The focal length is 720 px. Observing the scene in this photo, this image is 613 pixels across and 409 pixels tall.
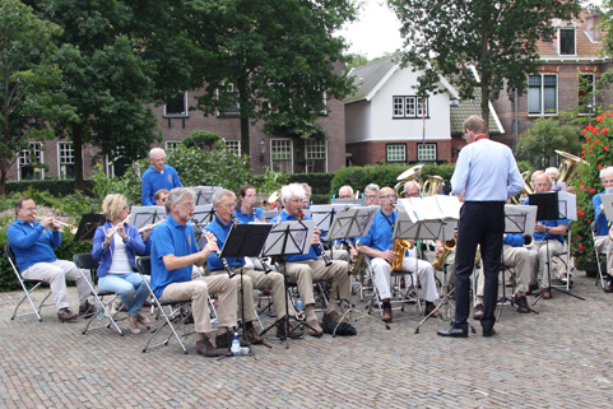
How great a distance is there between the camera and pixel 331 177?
1520 inches

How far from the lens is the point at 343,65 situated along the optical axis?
40.6 m

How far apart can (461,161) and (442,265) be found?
2606 millimetres

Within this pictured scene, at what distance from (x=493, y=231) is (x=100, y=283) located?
457cm

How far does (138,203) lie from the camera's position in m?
14.6

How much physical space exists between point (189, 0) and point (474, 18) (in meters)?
12.6

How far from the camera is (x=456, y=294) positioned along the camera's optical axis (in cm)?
739

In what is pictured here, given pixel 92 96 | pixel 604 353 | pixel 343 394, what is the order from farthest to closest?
1. pixel 92 96
2. pixel 604 353
3. pixel 343 394

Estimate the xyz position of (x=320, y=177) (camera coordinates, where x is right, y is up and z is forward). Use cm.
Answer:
(74, 139, 3774)

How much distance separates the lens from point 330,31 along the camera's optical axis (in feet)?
112

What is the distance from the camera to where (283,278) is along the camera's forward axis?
7.72 meters

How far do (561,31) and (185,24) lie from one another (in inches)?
931

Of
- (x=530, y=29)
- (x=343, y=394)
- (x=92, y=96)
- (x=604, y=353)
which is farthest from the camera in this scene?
(x=530, y=29)

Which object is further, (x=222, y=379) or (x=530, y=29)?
(x=530, y=29)

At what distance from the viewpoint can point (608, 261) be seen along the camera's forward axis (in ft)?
32.7

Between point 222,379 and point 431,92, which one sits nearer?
point 222,379

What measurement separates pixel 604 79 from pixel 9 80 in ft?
91.5

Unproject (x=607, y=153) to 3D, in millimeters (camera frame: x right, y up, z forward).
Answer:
(4676, 795, 11078)

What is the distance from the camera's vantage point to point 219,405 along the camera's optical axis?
532 cm

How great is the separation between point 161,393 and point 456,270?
334cm

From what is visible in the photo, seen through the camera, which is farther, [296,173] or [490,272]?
[296,173]

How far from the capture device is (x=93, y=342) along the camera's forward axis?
792 centimetres

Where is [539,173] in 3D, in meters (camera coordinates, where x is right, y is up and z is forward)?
(3.30, 0.43, 10.12)
